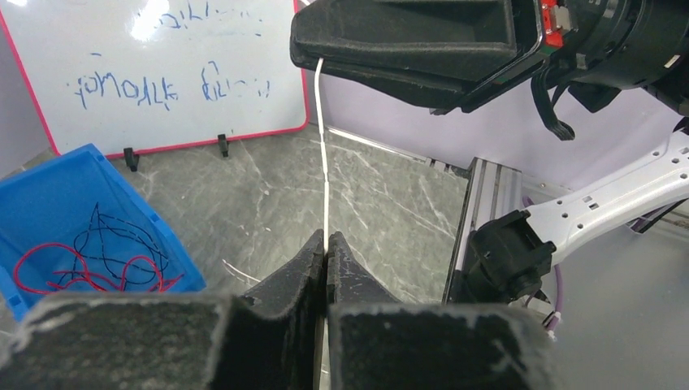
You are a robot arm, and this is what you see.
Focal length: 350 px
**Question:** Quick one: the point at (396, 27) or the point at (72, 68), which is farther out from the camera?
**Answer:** The point at (72, 68)

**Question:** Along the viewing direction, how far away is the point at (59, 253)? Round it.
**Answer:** Approx. 48 centimeters

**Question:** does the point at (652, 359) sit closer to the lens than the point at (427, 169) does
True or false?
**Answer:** True

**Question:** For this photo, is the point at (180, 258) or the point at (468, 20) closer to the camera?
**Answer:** The point at (468, 20)

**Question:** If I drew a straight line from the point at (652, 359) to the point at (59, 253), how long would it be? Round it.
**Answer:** Approx. 82 centimeters

